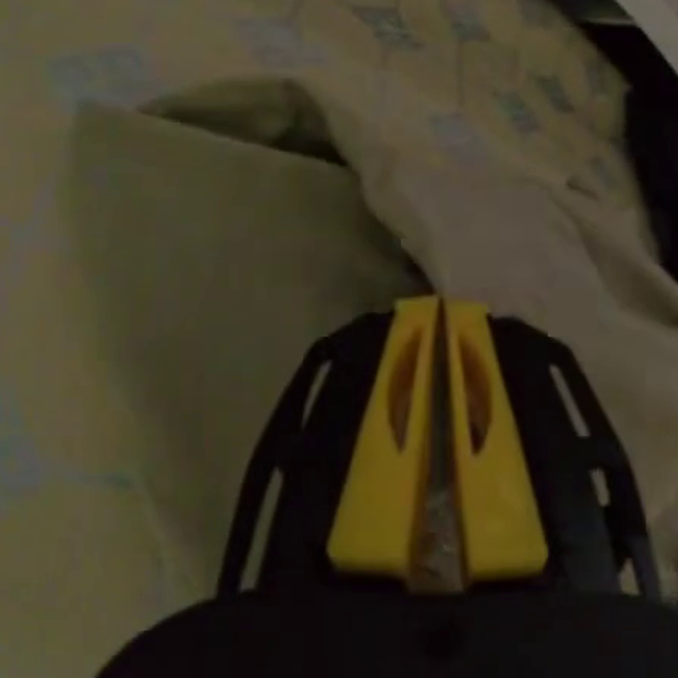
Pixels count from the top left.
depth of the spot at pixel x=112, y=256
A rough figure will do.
about 24 centimetres
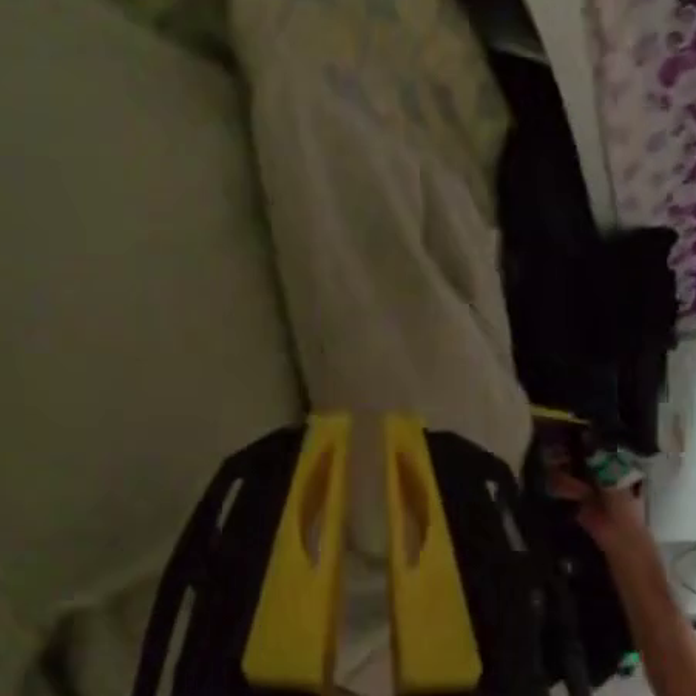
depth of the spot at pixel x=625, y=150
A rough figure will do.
about 66 centimetres
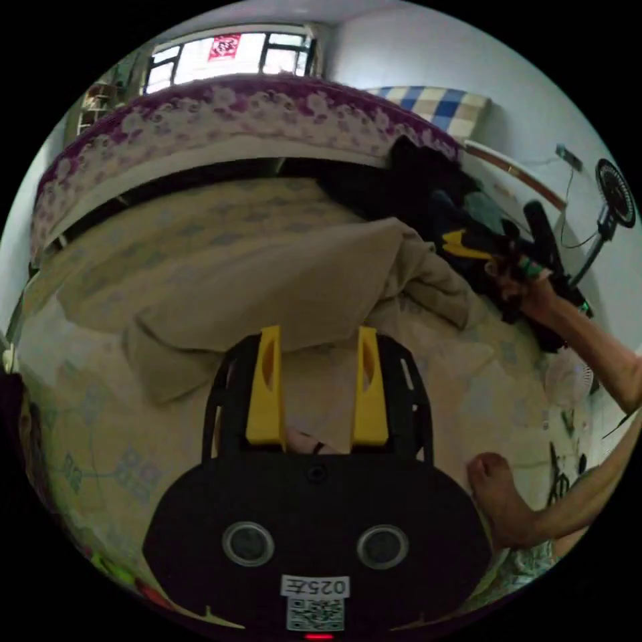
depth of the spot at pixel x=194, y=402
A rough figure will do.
about 19 centimetres
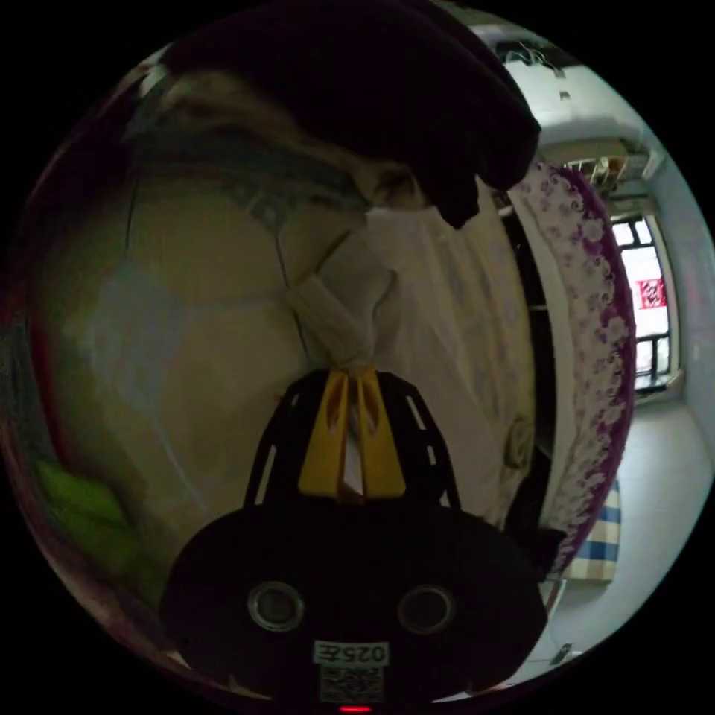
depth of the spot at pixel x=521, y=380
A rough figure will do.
about 59 centimetres
